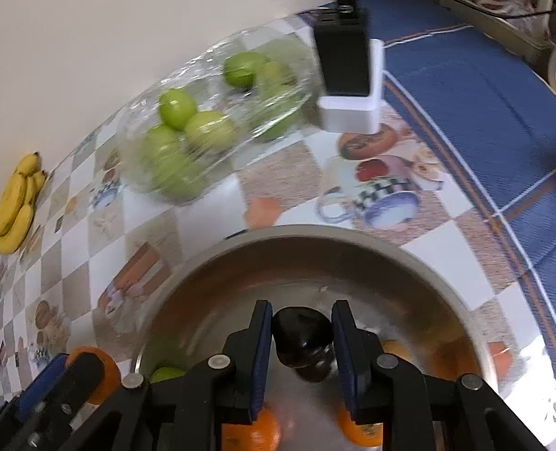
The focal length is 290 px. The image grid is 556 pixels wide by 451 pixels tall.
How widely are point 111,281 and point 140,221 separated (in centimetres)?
6.7

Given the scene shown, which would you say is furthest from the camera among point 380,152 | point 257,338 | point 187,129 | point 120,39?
point 120,39

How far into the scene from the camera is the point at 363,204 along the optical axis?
19.3cm

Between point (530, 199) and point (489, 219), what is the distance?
0.05 meters

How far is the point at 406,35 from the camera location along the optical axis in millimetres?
260

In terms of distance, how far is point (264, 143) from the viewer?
0.24m

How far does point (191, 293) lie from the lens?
0.18m

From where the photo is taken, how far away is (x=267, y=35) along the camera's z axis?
27.9cm

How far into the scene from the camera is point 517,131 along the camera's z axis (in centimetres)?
17.3

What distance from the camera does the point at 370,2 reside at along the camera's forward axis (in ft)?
1.04

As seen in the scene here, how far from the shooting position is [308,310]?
0.381 feet

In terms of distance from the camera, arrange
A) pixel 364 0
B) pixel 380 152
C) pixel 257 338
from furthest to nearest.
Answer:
pixel 364 0, pixel 380 152, pixel 257 338

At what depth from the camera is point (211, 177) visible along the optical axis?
0.770ft

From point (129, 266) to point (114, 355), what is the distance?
0.283ft

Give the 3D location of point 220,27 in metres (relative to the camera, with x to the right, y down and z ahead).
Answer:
(-0.091, -0.292, 0.339)

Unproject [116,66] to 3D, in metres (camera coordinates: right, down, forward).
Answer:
(-0.247, -0.240, 0.327)

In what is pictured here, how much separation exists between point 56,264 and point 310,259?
13.32 inches

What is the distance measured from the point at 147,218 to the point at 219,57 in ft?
0.60

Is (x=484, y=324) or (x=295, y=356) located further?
(x=484, y=324)

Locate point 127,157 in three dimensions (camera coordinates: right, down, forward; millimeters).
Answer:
(-143, -65, 236)

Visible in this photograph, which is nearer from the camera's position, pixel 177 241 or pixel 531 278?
pixel 531 278

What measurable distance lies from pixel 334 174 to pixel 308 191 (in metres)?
0.03

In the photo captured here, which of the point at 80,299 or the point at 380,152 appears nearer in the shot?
the point at 380,152
